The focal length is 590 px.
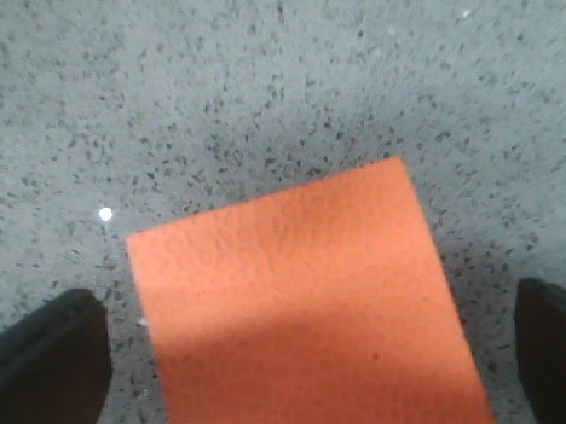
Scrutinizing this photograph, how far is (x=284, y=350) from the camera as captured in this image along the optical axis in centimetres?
11.2

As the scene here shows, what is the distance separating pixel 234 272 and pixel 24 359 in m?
0.042

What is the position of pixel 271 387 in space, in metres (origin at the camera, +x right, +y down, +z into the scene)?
(-0.002, 0.032, 0.111)

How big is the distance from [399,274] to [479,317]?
0.070 m

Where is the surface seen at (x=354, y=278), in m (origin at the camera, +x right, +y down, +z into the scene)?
(0.014, 0.013, 0.116)

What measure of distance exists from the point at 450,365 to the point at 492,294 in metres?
0.071

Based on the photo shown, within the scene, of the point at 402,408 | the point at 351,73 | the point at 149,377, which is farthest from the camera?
the point at 351,73

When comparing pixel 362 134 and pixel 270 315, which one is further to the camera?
pixel 362 134

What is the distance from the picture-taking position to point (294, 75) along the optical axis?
0.196 m

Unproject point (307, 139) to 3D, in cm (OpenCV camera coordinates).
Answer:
(0.8, -2.3, 18.9)

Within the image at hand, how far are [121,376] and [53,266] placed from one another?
3.9cm

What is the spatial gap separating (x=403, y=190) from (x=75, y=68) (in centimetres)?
12.9

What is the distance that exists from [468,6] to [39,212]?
0.156 metres

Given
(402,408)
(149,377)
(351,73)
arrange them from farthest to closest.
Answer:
(351,73) > (149,377) > (402,408)

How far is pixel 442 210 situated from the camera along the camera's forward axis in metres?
0.182

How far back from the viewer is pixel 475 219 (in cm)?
18.1

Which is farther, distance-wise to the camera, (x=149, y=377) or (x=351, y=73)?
(x=351, y=73)

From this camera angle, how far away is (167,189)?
0.186 m

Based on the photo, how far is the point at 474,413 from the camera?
109 mm

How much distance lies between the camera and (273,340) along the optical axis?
11.3 centimetres

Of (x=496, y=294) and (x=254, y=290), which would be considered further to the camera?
(x=496, y=294)

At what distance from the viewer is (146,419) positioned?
6.67 inches

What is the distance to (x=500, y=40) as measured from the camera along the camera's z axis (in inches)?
7.76
